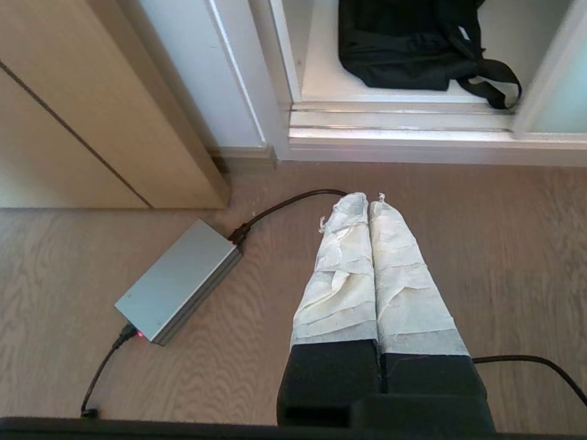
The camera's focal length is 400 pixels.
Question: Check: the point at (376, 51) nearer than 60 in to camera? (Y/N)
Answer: Y

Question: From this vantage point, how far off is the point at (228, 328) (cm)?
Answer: 74.2 cm

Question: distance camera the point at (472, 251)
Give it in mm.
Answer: 730 mm

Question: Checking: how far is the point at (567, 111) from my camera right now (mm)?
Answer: 663 mm

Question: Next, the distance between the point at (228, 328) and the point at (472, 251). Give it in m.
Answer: 0.482 m

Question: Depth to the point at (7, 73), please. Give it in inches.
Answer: 20.2 in

